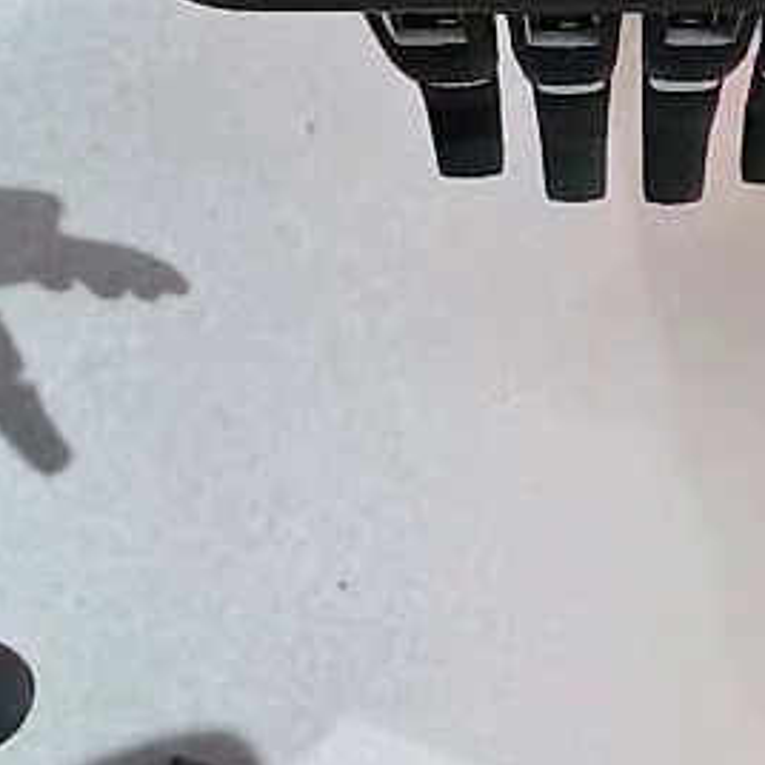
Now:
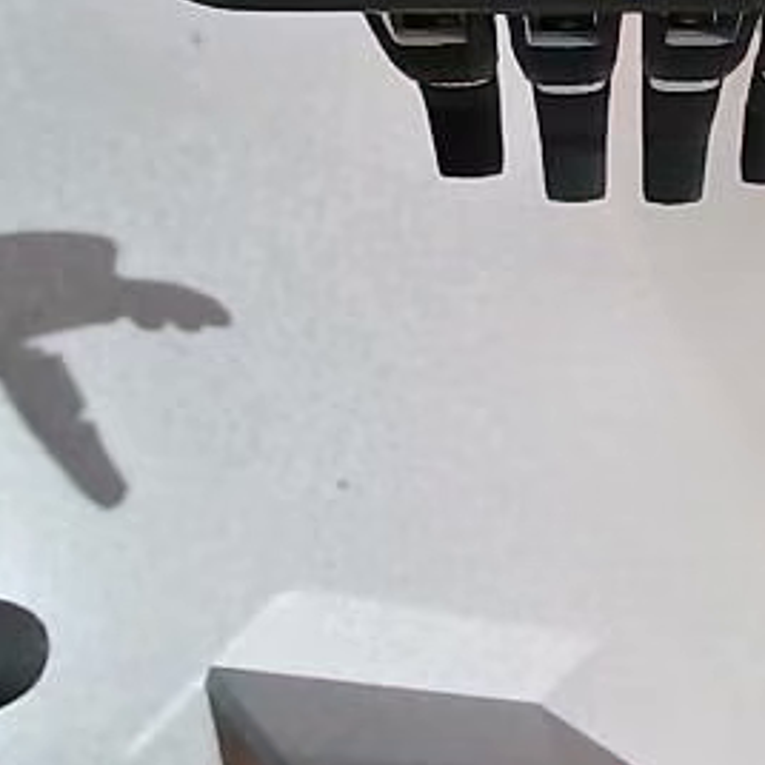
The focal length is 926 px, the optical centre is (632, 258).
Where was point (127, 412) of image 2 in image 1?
[161, 473]
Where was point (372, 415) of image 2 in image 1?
[387, 519]
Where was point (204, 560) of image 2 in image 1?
[195, 639]
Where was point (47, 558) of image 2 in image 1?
[49, 607]
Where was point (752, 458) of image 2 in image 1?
[737, 633]
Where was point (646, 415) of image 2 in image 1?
[644, 568]
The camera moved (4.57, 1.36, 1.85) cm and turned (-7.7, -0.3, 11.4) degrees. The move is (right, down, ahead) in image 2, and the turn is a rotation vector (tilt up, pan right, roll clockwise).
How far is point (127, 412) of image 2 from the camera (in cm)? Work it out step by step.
Match in image 1: (161, 473)
Lens distortion: small
Corrected for the turn = (161, 473) rotated by (7.7, 0.3, -11.4) degrees = (218, 430)
Disparity in x = 218 - 127 = 91 px
Pixels from centre = 218 - 632 = -414 px
Depth = (focal length × move right - pixels from centre × move ahead) / disparity = (926 × 4.57 - (-414) × 1.85) / 91 = (4231.82 - (-765.9)) / 91 = 4997.72 / 91 = 54.9 cm
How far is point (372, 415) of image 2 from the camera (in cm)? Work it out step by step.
Match in image 1: (387, 519)
Lens distortion: small
Corrected for the turn = (387, 519) rotated by (7.7, 0.3, -11.4) degrees = (442, 430)
Disparity in x = 442 - 372 = 70 px
Pixels from centre = 442 - 632 = -190 px
Depth = (focal length × move right - pixels from centre × move ahead) / disparity = (926 × 4.57 - (-190) × 1.85) / 70 = (4231.82 - (-351.5)) / 70 = 4583.32 / 70 = 65.5 cm
